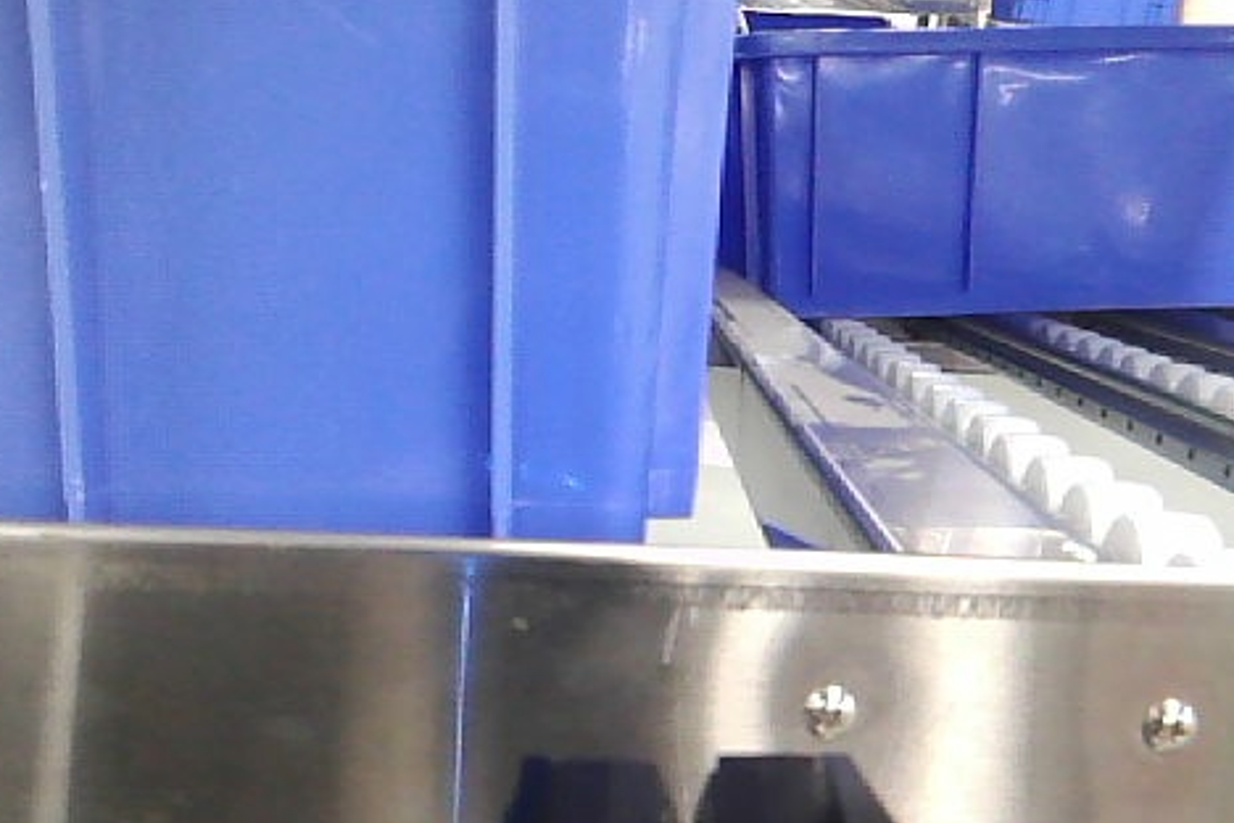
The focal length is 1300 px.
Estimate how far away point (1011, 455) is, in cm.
41.7
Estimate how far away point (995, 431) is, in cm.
44.4
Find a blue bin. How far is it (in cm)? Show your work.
Pixel: (998, 170)
Opposite edges: (1120, 29), (1125, 306)
Span in pixels = sqrt((1125 - 1120)^2 + (306 - 29)^2) = 277 px
Real span: about 17.5 cm
Depth = focal length * real span / span in pixels = 1300 * 17.5 / 277 = 82.1 cm
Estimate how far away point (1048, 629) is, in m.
0.23
